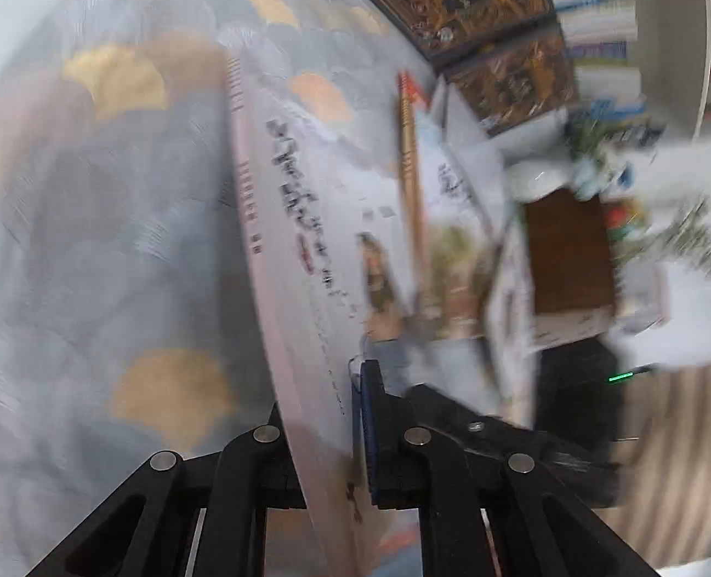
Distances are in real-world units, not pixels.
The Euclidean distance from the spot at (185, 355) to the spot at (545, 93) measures 26 inches.
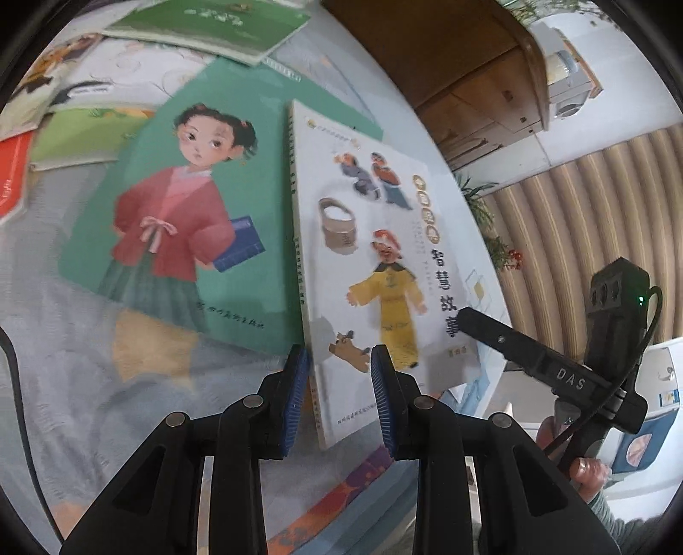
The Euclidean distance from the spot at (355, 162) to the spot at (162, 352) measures 7 inches.
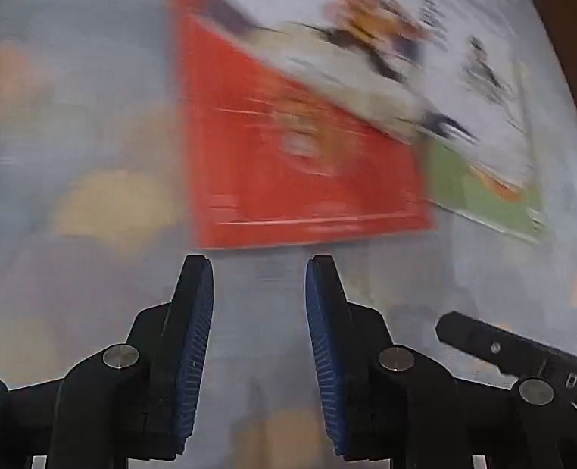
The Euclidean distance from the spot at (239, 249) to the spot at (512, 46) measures 18 inches.
